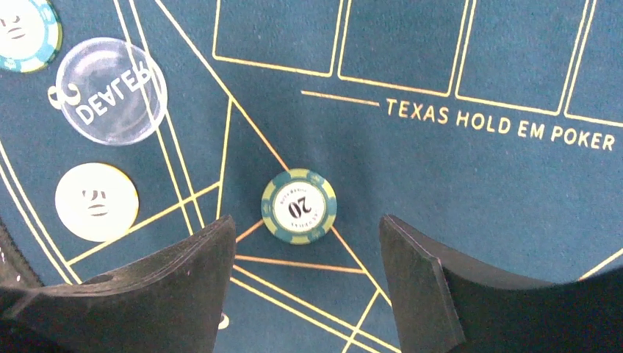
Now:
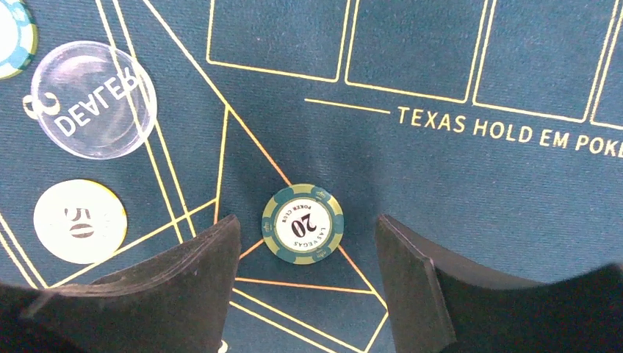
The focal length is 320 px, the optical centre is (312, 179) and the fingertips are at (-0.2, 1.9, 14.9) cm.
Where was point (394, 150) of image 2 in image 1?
[382, 139]
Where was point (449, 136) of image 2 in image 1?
[434, 126]
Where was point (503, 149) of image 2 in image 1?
[484, 139]
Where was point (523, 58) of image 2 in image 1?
[501, 55]
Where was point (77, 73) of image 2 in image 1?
[97, 67]
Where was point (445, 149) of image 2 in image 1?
[430, 139]
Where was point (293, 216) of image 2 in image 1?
[290, 199]
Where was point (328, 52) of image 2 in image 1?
[322, 49]
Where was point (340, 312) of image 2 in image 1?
[333, 290]
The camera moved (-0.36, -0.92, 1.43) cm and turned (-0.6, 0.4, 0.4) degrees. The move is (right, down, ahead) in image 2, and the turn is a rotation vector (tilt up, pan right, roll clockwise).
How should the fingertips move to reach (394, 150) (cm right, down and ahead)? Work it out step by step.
In image 1: (382, 139)
Lens distortion: small, but the shift is too small to rely on once the turn is undone
Estimated depth ≈ 15.4 cm
Right of the camera = (x - centre x) × depth / focal length = (394 - 312) × 15.4 / 320 = 3.9 cm
Down from the camera = (y - centre y) × depth / focal length = (150 - 179) × 15.4 / 320 = -1.4 cm
From the fingertips = (right, down, depth) - fingertips = (3.9, -1.4, 15.4) - (-0.2, 1.9, 14.9) = (4.1, -3.3, 0.5) cm
If I closed now, would that point be between the fingertips? no
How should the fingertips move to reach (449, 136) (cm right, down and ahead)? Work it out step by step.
In image 1: (434, 126)
Lens distortion: small
Corrected for the turn = (434, 126) rotated by (0.6, -0.4, -0.4) degrees = (431, 122)
Disparity in x = 431 - 449 = -18 px
Pixels from centre = 431 - 312 = 119 px
Depth = (focal length × move right - pixels from centre × move ahead) / disparity = (320 × (-0.36) - 119 × 1.43) / (-18) = (-115.2 - 170.17) / (-18) = -285.37 / (-18) = 15.9 cm
Right of the camera ≈ 6.9 cm
Down from the camera ≈ -2.2 cm
From the fingertips = (right, down, depth) - fingertips = (6.9, -2.2, 15.9) - (-0.2, 1.9, 14.9) = (7.1, -4.1, 1.0) cm
If I closed now, would that point be between the fingertips? no
